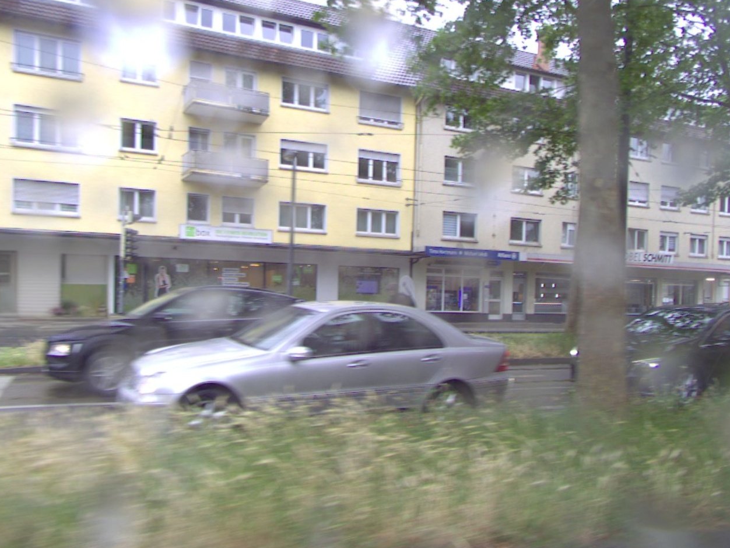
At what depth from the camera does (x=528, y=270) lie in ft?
109

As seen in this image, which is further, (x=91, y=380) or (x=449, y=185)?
(x=449, y=185)

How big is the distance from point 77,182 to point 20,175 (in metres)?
2.05

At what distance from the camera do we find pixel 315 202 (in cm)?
2750

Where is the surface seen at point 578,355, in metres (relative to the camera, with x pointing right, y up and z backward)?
(1.86, -0.68, -5.16)

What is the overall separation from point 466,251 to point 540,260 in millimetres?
5993

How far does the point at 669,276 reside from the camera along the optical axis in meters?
39.2

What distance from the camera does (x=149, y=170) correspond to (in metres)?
23.8

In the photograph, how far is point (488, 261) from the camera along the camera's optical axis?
32.0m

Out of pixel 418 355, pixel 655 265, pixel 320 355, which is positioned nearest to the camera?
pixel 320 355

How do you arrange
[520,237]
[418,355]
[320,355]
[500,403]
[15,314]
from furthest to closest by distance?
[520,237]
[15,314]
[418,355]
[320,355]
[500,403]

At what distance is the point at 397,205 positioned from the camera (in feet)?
96.3

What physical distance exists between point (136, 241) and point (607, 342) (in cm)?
2193

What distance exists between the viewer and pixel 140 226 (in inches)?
931

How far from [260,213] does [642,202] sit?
24.7 m

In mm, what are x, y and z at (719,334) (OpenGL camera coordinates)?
(5458, -908, -9340)

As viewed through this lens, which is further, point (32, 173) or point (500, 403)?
point (32, 173)

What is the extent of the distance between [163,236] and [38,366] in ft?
45.9

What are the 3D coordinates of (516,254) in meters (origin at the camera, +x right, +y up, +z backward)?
(8.09, 0.98, -31.65)

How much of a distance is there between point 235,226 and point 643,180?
26.8 metres

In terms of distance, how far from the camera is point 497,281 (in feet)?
107

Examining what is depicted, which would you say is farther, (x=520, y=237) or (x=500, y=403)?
(x=520, y=237)

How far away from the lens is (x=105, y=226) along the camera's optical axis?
75.3ft
